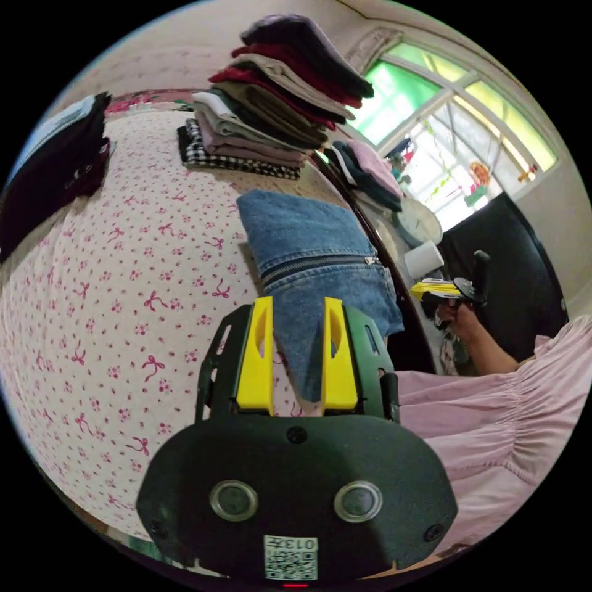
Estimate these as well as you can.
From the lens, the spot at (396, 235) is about 0.82 metres away.
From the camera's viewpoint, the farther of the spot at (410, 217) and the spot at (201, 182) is the spot at (410, 217).
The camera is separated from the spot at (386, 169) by 0.67 metres.
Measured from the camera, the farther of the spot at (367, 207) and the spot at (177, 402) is the spot at (367, 207).
